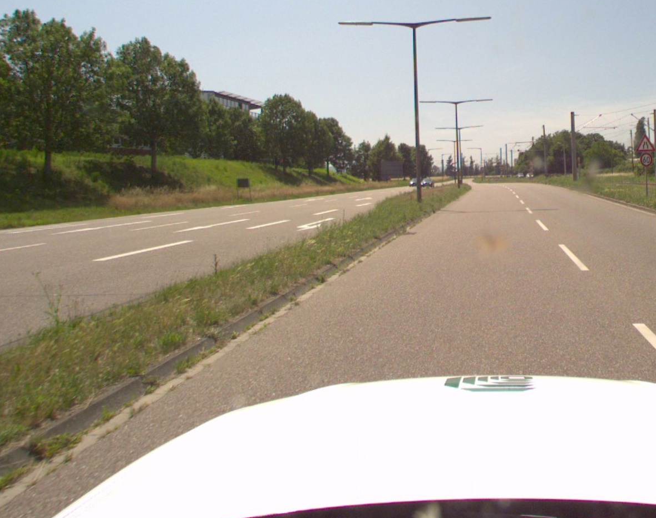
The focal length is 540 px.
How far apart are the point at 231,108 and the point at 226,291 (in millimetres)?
75627

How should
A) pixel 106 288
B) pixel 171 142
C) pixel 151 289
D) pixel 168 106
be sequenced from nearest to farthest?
1. pixel 151 289
2. pixel 106 288
3. pixel 168 106
4. pixel 171 142

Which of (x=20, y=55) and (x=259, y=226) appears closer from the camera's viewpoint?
(x=259, y=226)

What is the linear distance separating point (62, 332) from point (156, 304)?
1.16 metres

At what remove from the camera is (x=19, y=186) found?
116ft

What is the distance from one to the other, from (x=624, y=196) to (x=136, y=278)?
19.0 metres

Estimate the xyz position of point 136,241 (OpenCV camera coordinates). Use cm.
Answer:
(-453, -56, 1562)

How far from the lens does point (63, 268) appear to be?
1126 cm

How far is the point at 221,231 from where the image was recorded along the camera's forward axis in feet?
57.0

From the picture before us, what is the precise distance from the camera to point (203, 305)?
6253 millimetres

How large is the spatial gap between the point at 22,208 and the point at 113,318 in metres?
29.7

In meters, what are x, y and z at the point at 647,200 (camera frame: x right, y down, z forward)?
(11.47, -1.88, 17.30)

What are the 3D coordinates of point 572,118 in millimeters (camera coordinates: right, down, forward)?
(23927, -13327, 48219)

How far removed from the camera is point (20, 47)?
35.0 metres

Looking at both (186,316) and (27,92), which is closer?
(186,316)

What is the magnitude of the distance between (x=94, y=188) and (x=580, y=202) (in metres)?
31.8

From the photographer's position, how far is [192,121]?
45519 mm

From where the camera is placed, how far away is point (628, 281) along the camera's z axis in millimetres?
6583

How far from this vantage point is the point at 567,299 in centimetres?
598

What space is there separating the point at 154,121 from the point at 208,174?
1333 cm

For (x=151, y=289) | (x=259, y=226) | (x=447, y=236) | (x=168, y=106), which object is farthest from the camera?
(x=168, y=106)

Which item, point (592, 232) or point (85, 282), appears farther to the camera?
point (592, 232)

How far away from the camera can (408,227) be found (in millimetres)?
15628
